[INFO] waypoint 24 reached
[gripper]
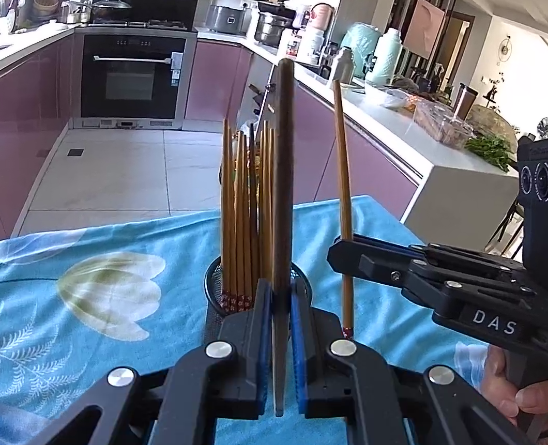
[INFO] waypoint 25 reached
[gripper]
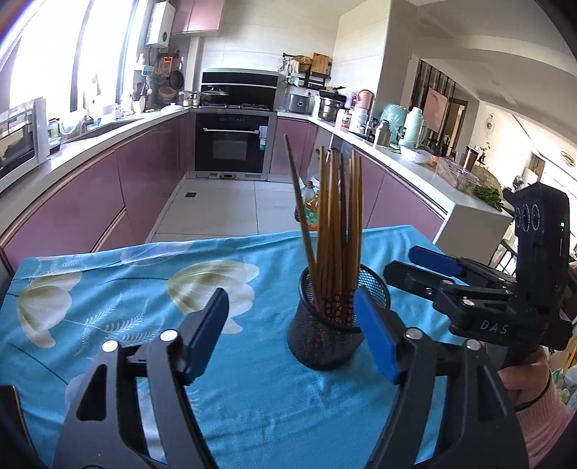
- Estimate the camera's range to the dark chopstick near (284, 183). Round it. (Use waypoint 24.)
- 0.1 metres.
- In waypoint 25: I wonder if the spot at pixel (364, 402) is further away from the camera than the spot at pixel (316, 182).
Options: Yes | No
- No
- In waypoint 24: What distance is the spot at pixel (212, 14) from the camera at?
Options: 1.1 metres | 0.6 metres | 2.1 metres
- 2.1 metres
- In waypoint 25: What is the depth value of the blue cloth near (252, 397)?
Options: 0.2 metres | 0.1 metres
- 0.2 metres
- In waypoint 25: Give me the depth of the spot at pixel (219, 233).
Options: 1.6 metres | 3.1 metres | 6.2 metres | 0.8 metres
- 1.6 metres
